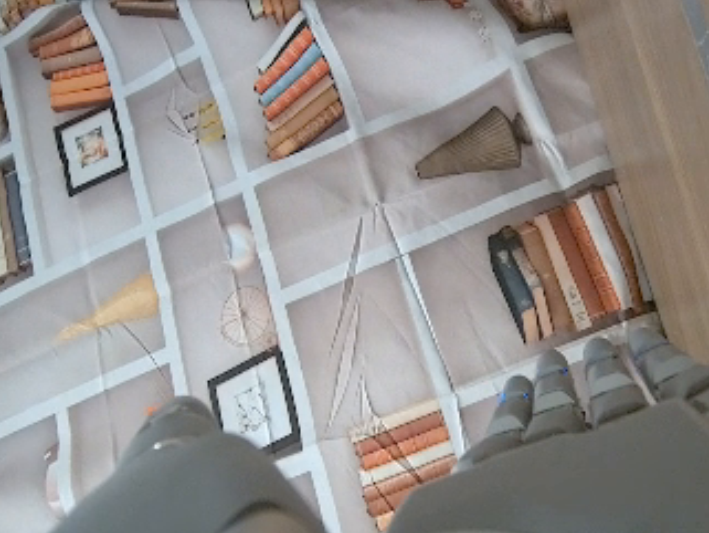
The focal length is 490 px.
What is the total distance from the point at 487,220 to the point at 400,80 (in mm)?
205

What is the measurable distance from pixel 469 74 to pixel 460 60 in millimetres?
19

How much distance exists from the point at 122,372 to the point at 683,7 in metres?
0.675

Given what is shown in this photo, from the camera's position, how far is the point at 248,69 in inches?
28.50

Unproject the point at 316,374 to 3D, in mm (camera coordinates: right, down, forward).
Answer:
(-37, 113, 570)

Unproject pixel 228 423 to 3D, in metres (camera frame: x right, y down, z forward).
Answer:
(-0.136, 0.167, 0.600)

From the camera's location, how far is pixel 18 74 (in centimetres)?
89.5

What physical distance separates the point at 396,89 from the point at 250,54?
0.688ft

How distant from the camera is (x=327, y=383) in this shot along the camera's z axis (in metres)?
0.562

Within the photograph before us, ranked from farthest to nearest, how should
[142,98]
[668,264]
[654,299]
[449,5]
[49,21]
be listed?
[49,21], [142,98], [449,5], [654,299], [668,264]

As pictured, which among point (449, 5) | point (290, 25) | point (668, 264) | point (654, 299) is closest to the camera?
point (668, 264)

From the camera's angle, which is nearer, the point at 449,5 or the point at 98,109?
the point at 449,5

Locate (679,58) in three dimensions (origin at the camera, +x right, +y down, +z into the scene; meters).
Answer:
(0.208, -0.124, 0.288)

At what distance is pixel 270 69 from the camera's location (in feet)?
2.334

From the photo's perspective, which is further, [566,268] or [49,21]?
[49,21]

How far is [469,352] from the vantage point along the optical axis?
505mm

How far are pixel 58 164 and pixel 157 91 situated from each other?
0.169 m

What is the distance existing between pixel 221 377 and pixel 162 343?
0.094 meters

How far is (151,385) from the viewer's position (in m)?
0.656

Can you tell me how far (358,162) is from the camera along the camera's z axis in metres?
0.624

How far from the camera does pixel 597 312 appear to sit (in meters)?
0.462

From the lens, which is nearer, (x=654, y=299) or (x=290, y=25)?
(x=654, y=299)

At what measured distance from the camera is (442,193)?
0.570 metres
